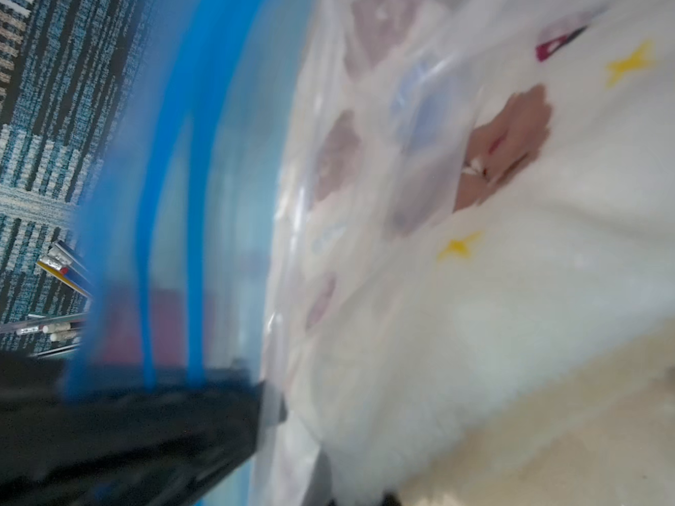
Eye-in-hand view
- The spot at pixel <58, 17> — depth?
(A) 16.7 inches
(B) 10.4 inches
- (A)
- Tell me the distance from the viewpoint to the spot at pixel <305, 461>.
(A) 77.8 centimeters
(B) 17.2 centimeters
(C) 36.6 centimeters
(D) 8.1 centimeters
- (B)
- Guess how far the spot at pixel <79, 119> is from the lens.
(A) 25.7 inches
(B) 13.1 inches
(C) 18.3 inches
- (C)
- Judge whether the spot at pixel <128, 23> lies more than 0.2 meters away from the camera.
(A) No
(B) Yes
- (B)
